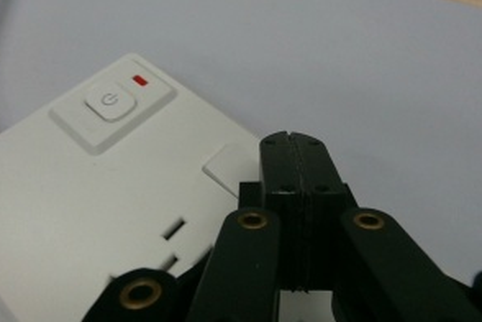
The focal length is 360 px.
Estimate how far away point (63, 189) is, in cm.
10.9
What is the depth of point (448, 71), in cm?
18.3
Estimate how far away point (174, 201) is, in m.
0.108
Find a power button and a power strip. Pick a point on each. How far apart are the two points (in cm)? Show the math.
Power button: at (110, 102), depth ≈ 12.7 cm
Power strip: at (92, 196), depth ≈ 10.8 cm
Difference across the image ≈ 3.1 cm
Depth difference = 12.7 - 10.8 = 1.9 cm
Straight-line distance = sqrt(difference across the image^2 + depth difference^2) = sqrt(3.1^2 + 1.9^2) = 3.6 cm
